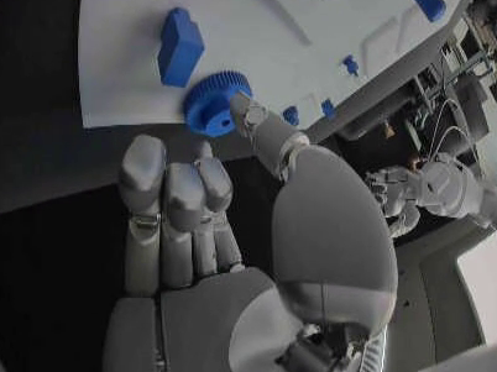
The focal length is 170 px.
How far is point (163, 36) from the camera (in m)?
0.063
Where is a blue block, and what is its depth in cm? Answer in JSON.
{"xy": [182, 45], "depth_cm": 5.4}
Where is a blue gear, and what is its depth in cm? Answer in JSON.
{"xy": [207, 111], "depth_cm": 12.0}
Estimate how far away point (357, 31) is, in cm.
11.8
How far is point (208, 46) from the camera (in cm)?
8.8
